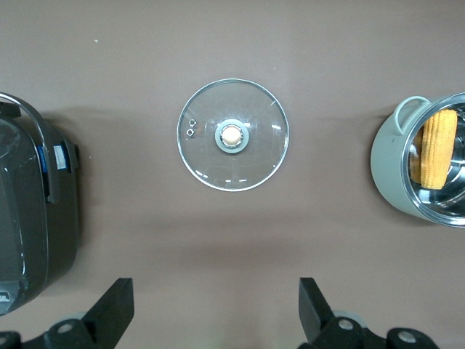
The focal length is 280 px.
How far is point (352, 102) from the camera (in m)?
0.602
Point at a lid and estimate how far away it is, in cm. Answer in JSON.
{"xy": [233, 127], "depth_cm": 58.8}
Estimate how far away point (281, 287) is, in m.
0.648
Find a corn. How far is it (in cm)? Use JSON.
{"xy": [439, 129], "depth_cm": 50.9}
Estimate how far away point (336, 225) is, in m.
0.632
